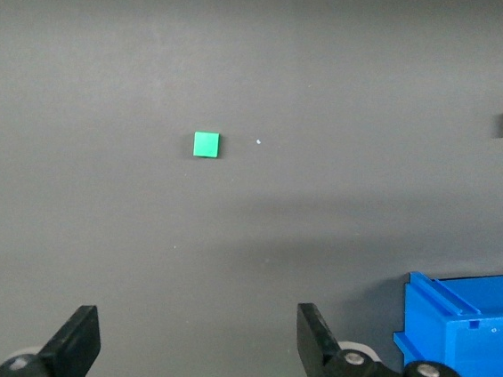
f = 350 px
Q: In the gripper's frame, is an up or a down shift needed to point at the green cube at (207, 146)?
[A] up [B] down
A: A
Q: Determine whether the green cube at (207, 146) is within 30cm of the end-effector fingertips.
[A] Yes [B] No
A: B
